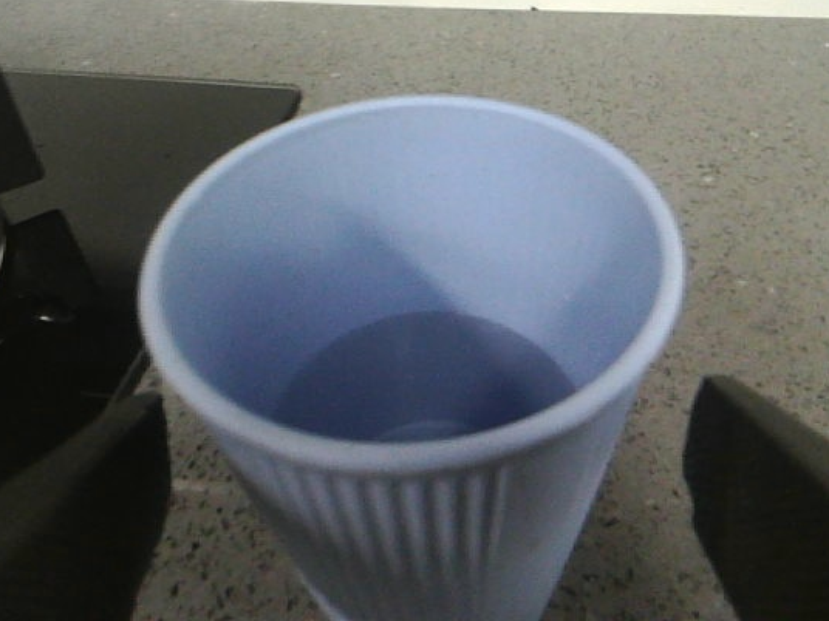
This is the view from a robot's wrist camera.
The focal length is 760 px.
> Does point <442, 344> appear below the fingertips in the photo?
No.
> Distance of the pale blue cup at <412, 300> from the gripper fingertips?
61 millimeters.
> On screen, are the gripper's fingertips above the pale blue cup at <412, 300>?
No.
